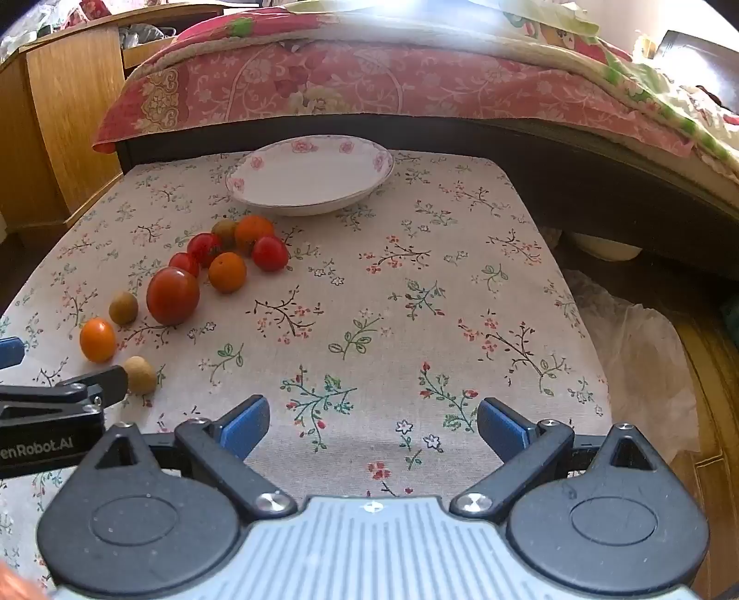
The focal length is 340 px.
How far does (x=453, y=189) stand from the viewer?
0.364 m

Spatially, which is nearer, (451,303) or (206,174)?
(451,303)

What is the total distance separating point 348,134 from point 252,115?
0.142 meters

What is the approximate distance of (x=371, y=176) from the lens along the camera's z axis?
1.159 ft

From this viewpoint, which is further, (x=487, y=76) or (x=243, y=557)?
(x=487, y=76)

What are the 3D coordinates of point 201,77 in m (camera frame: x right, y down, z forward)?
(-0.253, -0.361, 0.370)

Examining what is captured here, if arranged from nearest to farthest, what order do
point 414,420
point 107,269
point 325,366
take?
point 414,420, point 325,366, point 107,269

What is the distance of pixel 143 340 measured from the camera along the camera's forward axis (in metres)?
0.225

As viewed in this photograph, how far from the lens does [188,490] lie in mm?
54

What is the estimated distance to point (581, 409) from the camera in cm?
19.5

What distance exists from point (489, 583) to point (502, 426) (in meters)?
0.071

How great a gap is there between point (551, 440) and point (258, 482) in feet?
0.230

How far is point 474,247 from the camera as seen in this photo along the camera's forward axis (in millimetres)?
297

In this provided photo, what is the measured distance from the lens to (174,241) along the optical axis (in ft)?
1.000

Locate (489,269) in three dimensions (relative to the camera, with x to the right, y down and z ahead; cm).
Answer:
(10.0, -4.3, 27.8)

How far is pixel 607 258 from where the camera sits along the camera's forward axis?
0.659 meters

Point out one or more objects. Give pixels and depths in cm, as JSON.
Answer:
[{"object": "plastic bag", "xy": [638, 351], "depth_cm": 46.6}, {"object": "plate", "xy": [312, 173], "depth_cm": 37.5}, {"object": "fruits", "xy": [172, 297], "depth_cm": 21.6}]

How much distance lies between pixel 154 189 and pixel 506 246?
44.7 cm
